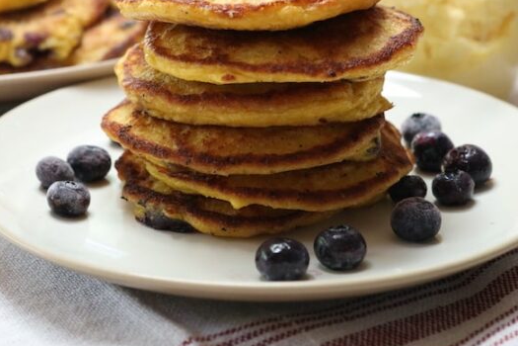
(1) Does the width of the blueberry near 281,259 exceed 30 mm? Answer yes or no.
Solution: No
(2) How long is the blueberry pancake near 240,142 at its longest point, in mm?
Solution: 79 mm
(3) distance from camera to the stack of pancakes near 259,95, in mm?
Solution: 446 mm
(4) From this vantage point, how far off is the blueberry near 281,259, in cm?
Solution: 41.6 cm
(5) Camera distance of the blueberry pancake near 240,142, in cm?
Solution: 44.7 cm
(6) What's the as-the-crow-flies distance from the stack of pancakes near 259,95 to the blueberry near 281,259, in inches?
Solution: 2.0 in
